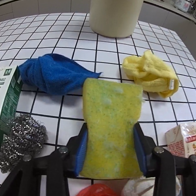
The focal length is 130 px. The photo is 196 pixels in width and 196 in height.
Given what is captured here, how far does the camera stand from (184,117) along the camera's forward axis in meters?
0.178

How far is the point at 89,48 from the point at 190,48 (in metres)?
1.720

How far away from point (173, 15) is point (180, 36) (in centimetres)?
39.6

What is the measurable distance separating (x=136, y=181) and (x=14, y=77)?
205mm

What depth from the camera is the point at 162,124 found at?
0.169 metres

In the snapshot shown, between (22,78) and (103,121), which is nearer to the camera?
(103,121)

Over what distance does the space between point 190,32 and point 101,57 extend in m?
1.776

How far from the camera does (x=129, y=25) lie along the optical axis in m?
0.256

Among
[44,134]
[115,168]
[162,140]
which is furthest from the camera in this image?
[162,140]

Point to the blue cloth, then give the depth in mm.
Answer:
(53, 75), 150 mm

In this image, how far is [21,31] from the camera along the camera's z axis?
28.0 cm

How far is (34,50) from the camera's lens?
233 mm

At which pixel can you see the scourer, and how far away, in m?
(22, 139), 0.103 m

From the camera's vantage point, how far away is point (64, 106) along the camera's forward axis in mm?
172

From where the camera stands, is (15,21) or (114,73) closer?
(114,73)

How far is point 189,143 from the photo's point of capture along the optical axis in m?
0.121

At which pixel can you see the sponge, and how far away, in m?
(112, 118), 0.114 m

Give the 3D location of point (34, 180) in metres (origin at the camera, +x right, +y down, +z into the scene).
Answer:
(-0.040, 0.050, 0.057)

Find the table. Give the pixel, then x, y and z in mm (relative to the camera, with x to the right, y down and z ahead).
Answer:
(65, 41), at (-76, -127, 256)

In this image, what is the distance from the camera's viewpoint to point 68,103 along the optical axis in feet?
0.576

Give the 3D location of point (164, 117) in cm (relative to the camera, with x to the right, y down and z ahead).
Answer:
(10.5, 3.1, 17.6)
